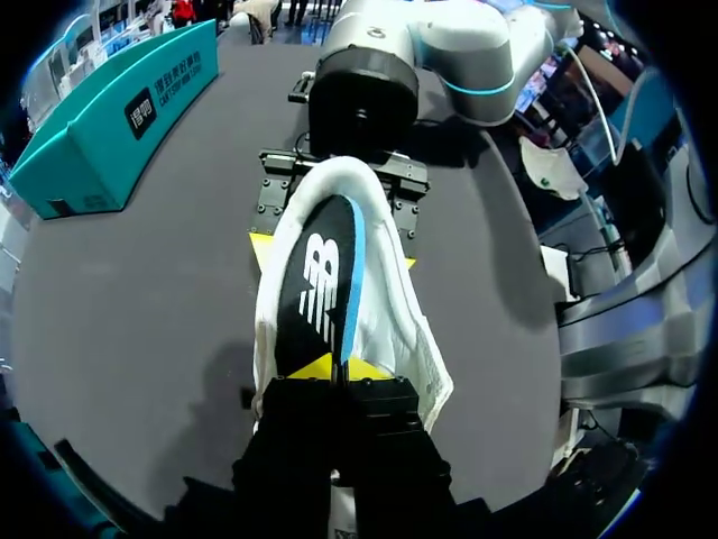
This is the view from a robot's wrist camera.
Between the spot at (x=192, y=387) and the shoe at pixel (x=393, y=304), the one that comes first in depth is the shoe at pixel (x=393, y=304).
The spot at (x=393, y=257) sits 123 mm from the camera.
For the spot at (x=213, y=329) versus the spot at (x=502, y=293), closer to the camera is the spot at (x=213, y=329).
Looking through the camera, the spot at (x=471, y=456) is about 168 mm away.
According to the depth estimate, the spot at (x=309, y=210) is 119 mm from the camera.
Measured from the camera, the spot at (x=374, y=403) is 72 mm away.
